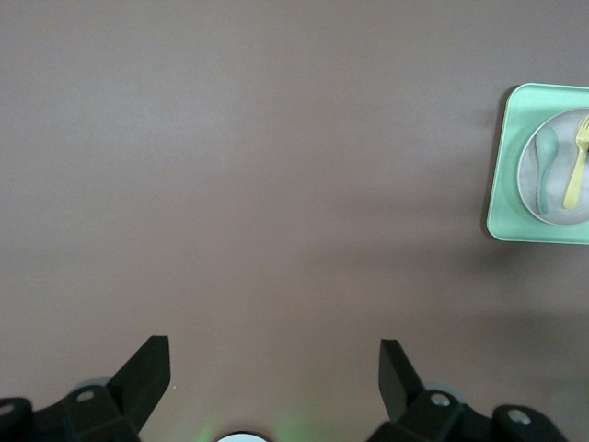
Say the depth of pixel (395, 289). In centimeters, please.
64.5 cm
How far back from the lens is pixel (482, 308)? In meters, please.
0.662 m
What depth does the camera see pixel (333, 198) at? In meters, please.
0.607 m
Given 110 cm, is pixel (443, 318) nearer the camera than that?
yes
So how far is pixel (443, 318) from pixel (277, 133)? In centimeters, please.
45.0 cm
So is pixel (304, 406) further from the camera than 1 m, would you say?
no
